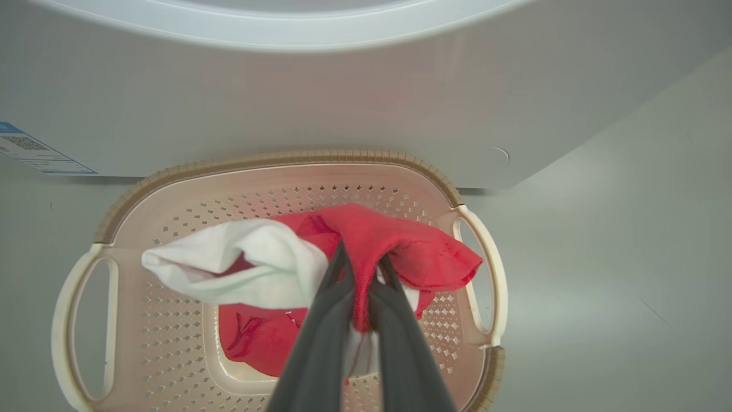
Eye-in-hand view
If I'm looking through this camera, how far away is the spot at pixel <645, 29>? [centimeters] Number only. 14.4
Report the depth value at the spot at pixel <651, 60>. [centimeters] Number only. 16.4
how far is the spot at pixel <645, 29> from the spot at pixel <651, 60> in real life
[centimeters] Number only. 3.2
